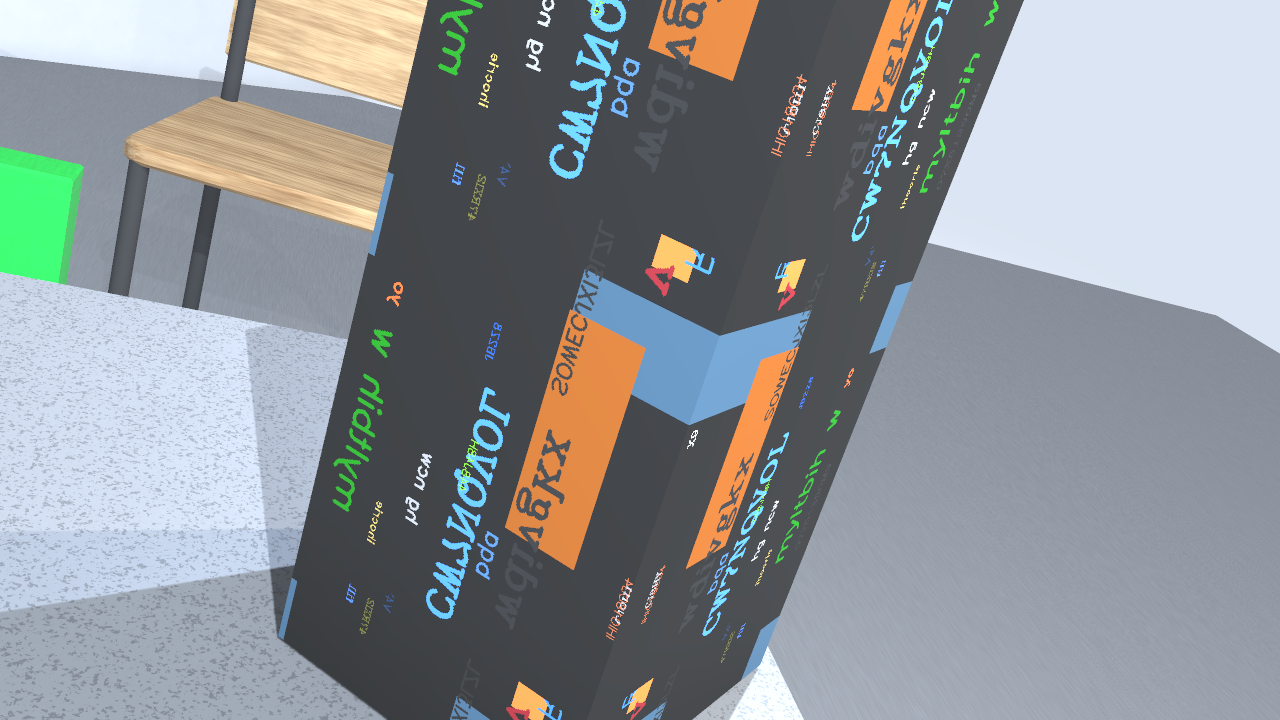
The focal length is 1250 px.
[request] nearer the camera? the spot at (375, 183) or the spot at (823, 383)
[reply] The spot at (823, 383).
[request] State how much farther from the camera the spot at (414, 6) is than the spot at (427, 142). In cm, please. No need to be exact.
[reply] 181 centimetres.
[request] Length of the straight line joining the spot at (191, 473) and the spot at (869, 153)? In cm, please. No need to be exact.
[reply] 19 centimetres.
